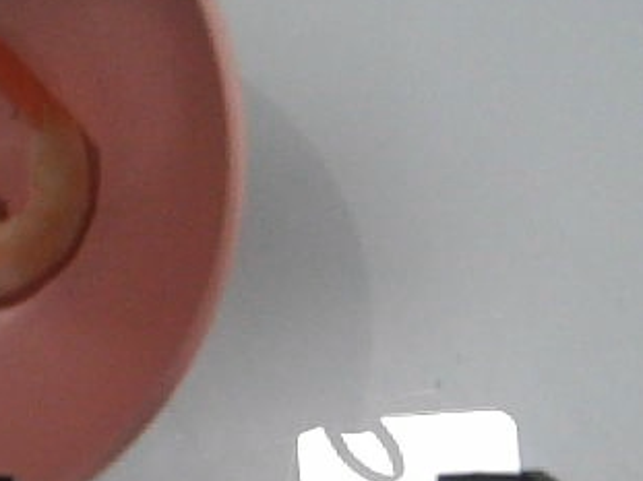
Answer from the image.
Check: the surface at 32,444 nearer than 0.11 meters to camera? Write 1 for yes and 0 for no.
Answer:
0
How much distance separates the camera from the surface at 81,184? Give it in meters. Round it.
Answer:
Approx. 0.21 meters.
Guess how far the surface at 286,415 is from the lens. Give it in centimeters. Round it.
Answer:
Approx. 24 centimeters.
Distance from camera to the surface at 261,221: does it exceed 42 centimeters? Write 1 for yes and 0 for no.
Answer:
0
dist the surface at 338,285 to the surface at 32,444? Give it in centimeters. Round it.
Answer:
Approx. 8 centimeters.
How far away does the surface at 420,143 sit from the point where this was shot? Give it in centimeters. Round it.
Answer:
Approx. 24 centimeters.
